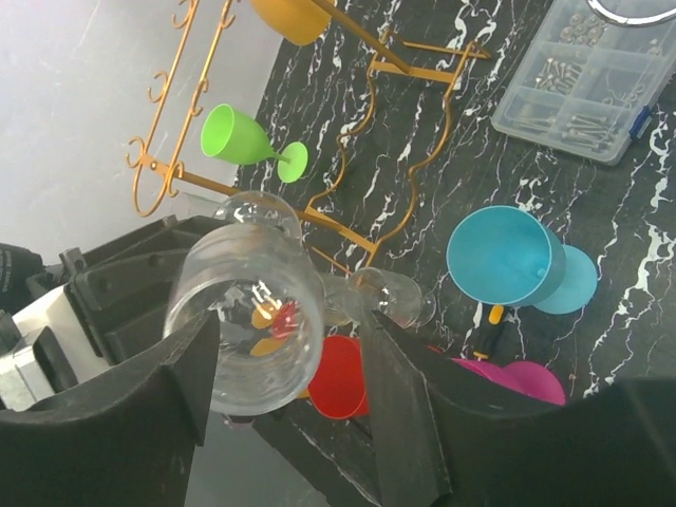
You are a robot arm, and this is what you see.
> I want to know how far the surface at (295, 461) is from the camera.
The camera is 697 mm from the surface at (295, 461).
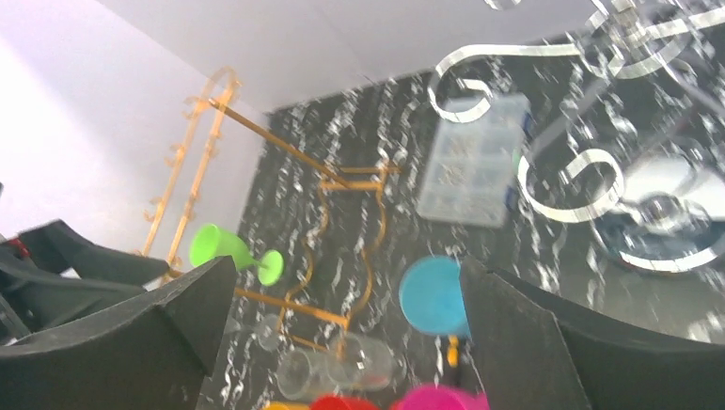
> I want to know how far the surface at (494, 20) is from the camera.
The camera is 661 mm from the surface at (494, 20).
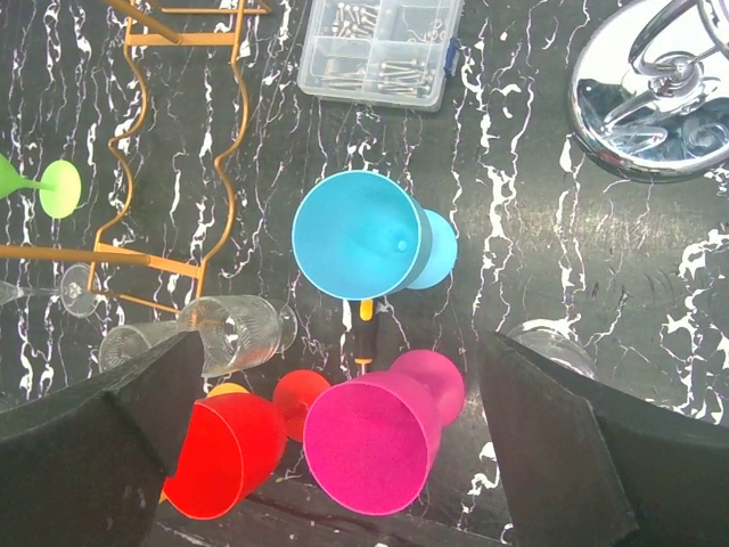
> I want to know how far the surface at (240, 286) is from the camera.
The camera is 529 mm from the surface at (240, 286).
